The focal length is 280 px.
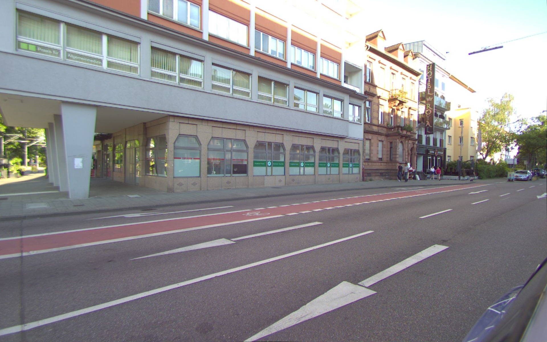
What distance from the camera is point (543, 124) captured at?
4241 cm

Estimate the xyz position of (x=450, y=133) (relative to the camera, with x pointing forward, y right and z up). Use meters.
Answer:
(44.93, 28.76, 5.18)

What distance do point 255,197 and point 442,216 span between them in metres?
8.31

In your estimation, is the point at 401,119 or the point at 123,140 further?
the point at 401,119

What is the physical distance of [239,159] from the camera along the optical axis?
18153 mm

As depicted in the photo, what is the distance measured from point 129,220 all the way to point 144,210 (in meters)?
2.17

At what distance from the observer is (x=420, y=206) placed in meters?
11.1

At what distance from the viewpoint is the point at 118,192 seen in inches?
564

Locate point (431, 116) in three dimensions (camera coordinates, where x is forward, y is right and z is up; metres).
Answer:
(35.24, 20.10, 6.20)

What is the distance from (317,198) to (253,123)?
270 inches

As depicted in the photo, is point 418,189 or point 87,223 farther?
point 418,189

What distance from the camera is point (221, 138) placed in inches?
675

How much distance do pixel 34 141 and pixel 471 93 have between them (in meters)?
101

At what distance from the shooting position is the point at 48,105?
42.4 feet

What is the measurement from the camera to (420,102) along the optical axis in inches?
1460

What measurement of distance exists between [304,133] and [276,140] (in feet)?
9.93

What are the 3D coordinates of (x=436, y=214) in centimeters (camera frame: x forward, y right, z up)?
(901, 532, -144)

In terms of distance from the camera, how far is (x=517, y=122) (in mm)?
46763

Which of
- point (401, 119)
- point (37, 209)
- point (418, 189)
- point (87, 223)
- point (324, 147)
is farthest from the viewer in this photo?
point (401, 119)

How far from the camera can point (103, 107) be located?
13.3 metres

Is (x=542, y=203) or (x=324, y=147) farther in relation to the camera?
(x=324, y=147)

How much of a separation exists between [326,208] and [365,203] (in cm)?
237

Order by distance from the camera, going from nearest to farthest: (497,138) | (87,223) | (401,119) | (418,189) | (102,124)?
(87,223), (102,124), (418,189), (401,119), (497,138)
